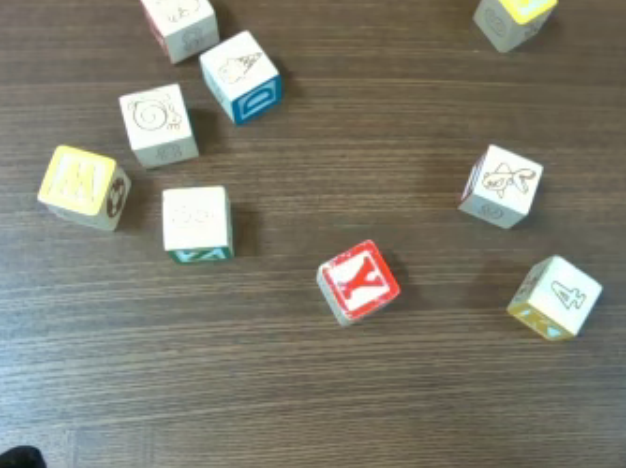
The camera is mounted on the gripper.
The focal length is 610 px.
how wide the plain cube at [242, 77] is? 3.4 centimetres.
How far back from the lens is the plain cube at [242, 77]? 30.9 centimetres.
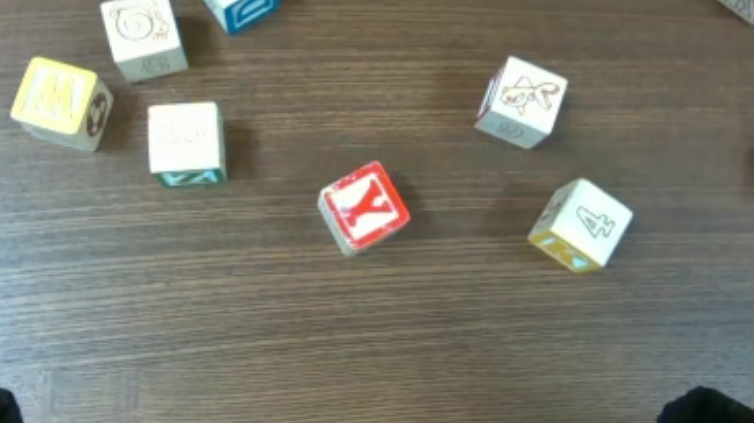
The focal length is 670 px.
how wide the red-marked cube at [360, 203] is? 3.2 centimetres.
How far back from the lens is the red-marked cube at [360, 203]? 29.1 centimetres.
